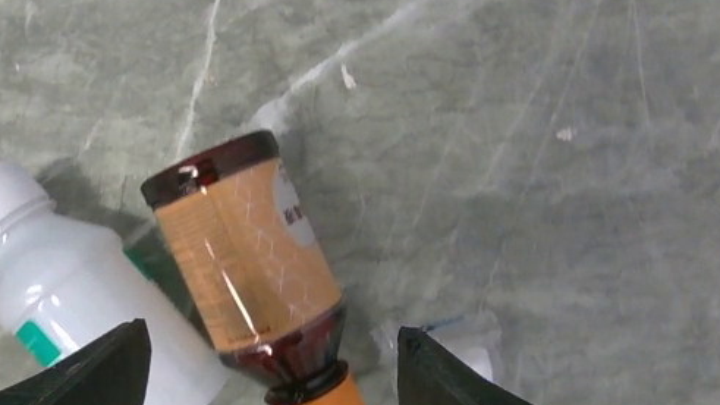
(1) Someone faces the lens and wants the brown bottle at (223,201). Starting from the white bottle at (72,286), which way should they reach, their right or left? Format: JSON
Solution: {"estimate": "left"}
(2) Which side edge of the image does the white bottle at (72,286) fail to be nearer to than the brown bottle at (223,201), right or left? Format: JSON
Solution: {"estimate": "right"}
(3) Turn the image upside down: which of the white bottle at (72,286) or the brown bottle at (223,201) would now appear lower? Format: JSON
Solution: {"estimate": "the brown bottle"}
